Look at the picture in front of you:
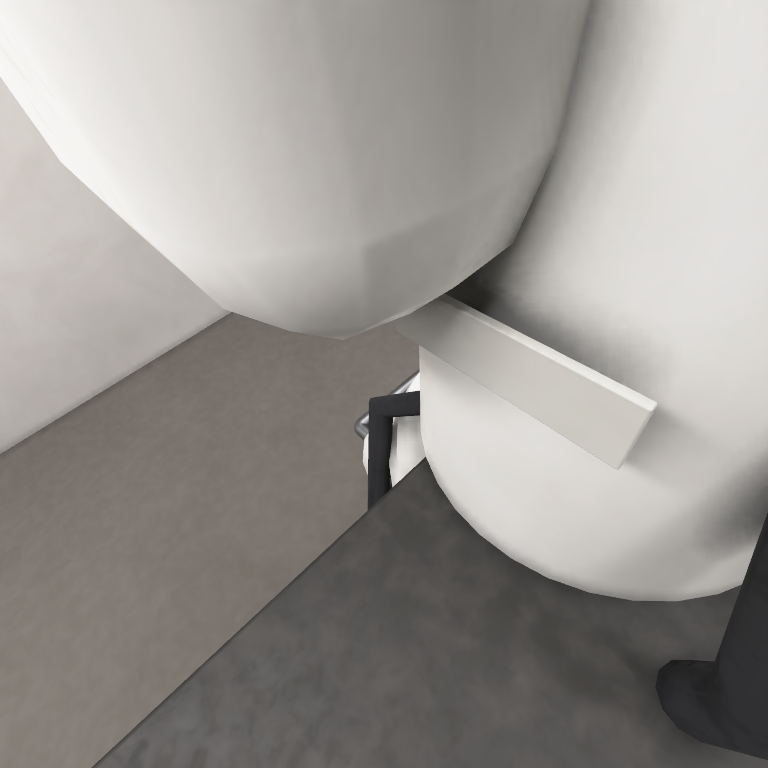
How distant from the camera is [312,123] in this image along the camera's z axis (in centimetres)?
15.6

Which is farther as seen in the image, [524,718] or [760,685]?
[524,718]

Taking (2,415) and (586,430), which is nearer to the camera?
(586,430)

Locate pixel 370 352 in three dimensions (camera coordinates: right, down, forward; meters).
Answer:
(-0.064, -0.150, 1.979)

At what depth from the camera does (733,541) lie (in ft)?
1.28

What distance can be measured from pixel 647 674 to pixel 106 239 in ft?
7.19

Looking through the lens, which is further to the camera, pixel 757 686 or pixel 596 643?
pixel 596 643

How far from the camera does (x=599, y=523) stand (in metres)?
0.42

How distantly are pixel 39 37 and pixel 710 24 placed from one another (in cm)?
26.8

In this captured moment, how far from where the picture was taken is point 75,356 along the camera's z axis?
1.93m

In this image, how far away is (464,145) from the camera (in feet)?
0.61

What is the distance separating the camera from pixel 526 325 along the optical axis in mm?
311

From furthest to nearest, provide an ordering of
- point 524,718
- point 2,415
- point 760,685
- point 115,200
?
point 2,415, point 524,718, point 760,685, point 115,200

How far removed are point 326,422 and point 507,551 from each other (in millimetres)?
1255

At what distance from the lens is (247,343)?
2158 millimetres

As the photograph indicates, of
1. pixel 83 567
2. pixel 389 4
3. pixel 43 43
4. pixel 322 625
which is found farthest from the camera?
pixel 83 567

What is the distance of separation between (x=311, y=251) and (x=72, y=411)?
7.766 ft

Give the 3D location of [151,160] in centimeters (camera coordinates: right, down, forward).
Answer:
(-9.9, -9.5, 17.7)

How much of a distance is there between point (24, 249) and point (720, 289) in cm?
215.2

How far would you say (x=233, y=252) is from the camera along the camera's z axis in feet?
0.66

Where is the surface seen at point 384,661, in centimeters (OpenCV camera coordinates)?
(0.1, 34.7, 51.9)

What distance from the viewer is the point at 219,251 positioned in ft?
0.66

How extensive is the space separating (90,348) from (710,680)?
2341mm
